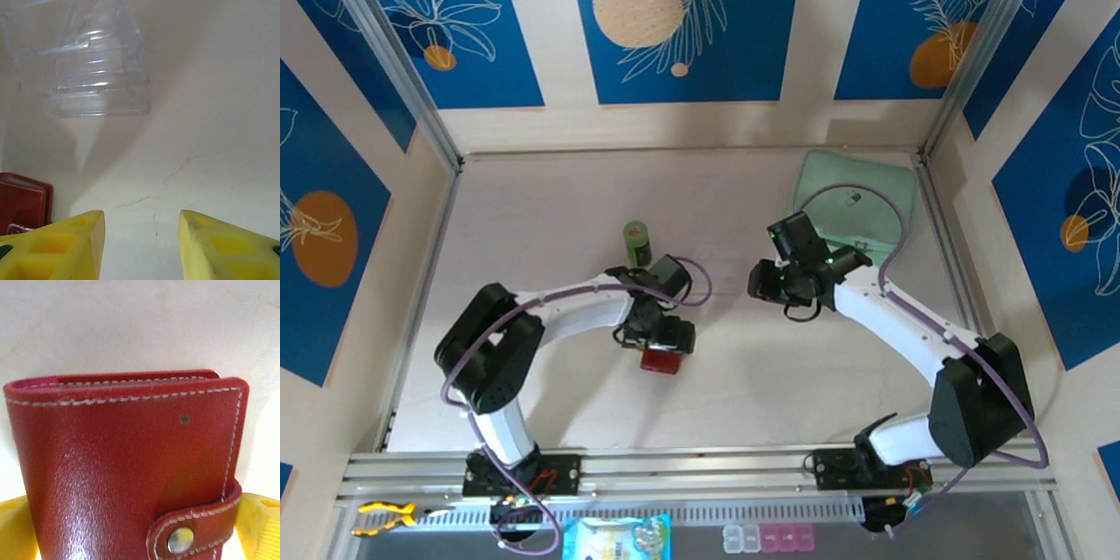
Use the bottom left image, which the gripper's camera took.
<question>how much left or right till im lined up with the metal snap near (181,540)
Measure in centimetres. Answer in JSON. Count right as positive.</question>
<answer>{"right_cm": 1.3}</answer>
